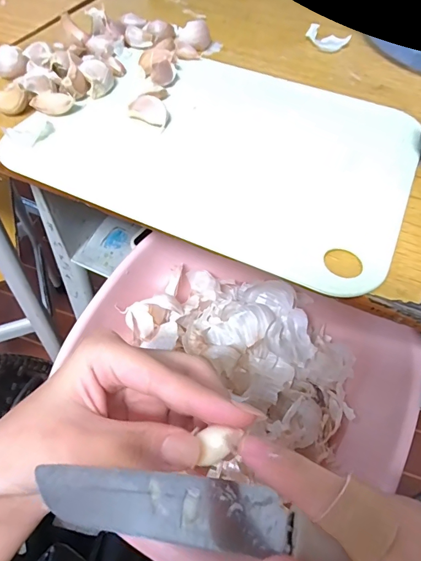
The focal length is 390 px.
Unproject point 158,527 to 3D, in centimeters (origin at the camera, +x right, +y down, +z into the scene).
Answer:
(-1.6, 7.5, 11.8)

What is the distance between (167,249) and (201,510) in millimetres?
205

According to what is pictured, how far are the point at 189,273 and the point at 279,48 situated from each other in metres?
0.23

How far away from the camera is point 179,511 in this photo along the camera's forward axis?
123 millimetres

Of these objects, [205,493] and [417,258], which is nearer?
[205,493]

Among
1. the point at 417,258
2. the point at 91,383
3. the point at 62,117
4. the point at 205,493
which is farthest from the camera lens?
the point at 62,117

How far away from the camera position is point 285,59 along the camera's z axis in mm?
344

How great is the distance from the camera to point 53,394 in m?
0.17

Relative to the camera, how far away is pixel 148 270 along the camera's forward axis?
0.30 m

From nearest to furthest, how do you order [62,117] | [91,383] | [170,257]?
[91,383]
[62,117]
[170,257]

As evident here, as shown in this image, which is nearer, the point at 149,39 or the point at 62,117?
the point at 62,117

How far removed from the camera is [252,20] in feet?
1.29

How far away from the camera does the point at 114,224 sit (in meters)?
0.42

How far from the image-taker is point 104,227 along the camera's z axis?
0.42 m

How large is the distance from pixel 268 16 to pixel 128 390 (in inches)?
15.75

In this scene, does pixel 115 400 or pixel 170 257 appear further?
pixel 170 257

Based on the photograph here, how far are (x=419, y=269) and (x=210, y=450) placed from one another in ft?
0.46

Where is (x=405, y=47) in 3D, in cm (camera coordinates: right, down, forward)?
(17.4, -20.8, 34.7)

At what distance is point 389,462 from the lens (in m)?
0.22

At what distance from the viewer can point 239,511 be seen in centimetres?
13.6

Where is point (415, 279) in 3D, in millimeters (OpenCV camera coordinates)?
(105, -1, 199)

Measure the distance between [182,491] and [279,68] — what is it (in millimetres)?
331

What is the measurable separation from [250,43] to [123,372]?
1.087 feet
